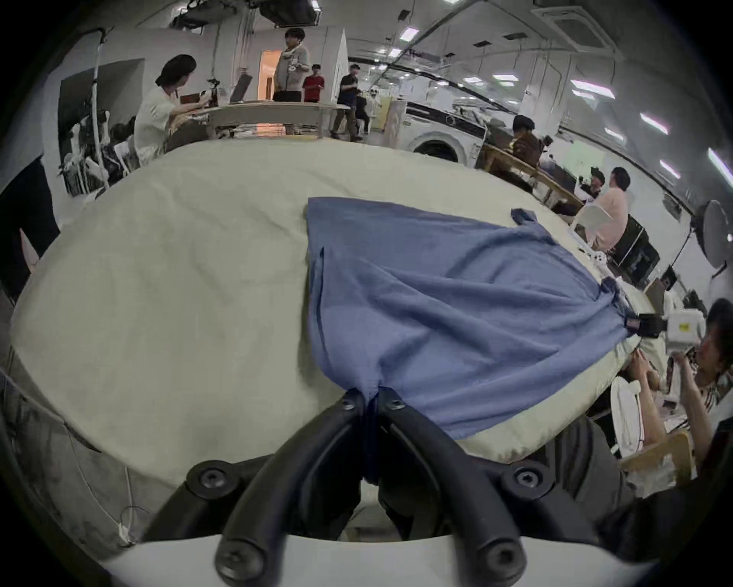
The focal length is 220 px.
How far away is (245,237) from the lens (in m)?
0.22

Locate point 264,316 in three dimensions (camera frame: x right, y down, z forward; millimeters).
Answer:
(-85, 18, 168)

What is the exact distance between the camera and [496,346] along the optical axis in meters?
0.16

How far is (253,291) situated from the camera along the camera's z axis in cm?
17.8

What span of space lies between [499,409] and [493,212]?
478 mm

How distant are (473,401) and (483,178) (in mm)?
1054

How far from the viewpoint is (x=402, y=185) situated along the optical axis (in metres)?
0.43

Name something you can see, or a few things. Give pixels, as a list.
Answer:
- blue shirt (448,302)
- cloth-covered table (167,302)

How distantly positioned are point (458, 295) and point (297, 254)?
0.17 meters

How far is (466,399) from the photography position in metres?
0.14

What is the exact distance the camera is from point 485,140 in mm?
1145

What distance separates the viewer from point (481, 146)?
1136 millimetres

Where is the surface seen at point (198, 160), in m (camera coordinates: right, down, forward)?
(-0.482, -0.382, 0.420)

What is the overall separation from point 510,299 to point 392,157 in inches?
27.36

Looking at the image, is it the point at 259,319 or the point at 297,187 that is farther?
the point at 297,187

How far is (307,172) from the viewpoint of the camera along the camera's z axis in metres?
0.39

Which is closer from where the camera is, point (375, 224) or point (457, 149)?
point (375, 224)

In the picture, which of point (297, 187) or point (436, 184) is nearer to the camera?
point (297, 187)
